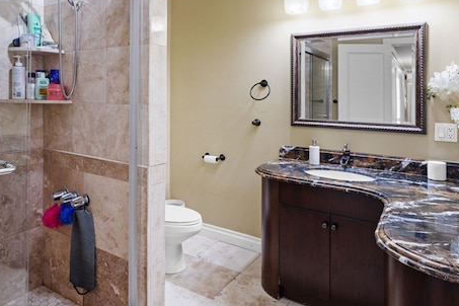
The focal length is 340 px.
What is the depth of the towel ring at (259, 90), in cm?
277.0
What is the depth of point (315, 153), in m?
2.443
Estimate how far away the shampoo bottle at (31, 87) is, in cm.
193.0
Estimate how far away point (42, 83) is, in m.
1.973
